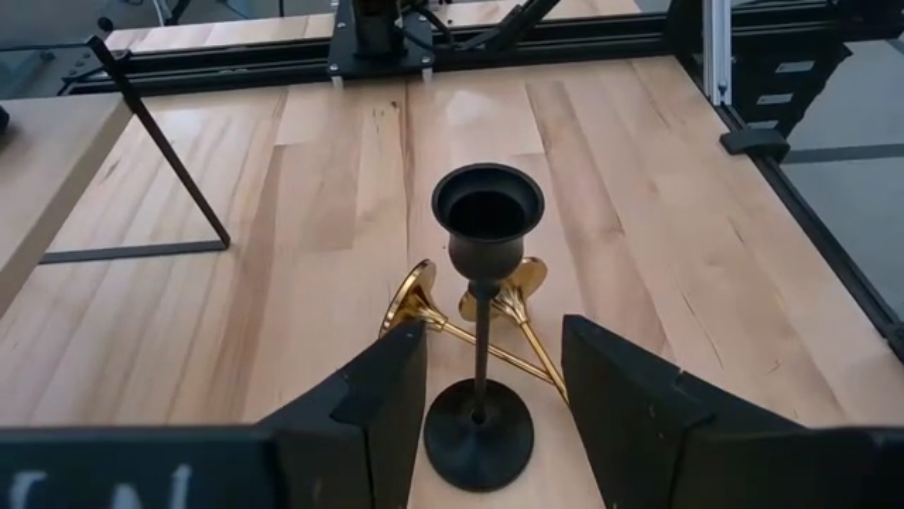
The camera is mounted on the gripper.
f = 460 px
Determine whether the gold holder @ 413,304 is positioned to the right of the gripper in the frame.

nope

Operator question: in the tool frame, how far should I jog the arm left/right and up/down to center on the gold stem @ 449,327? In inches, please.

left 0.6, down 3.5

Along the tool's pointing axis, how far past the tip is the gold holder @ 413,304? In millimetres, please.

165

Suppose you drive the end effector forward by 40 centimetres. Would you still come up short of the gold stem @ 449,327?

nope

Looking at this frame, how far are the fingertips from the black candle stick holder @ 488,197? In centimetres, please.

4.7

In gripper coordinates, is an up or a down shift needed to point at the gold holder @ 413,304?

down

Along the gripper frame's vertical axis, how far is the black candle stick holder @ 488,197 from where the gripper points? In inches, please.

up 1.0

